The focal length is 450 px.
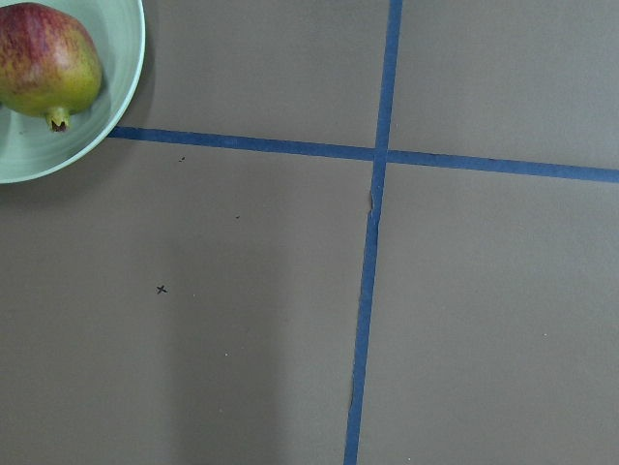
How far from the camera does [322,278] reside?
362 mm

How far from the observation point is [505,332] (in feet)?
1.177

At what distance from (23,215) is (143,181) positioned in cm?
10.4

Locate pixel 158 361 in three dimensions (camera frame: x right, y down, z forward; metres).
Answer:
(-0.125, 0.107, 0.366)

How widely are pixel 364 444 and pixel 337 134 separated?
0.251 m

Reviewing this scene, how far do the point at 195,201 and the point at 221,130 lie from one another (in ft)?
0.201

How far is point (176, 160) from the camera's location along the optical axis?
0.364 m

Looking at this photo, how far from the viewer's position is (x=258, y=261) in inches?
14.30

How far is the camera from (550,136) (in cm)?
35.7

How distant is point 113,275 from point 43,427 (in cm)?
14.0

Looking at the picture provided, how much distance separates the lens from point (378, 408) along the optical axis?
36.2 centimetres

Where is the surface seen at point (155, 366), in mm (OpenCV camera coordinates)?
(-127, 111, 366)

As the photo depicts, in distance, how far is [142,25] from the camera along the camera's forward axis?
13.14 inches

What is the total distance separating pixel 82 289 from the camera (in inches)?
14.44

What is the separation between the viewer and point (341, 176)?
0.361 meters

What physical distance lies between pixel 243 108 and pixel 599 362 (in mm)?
352

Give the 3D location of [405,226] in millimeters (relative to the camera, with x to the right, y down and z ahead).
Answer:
(76, -4, 360)

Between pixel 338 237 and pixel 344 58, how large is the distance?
144mm
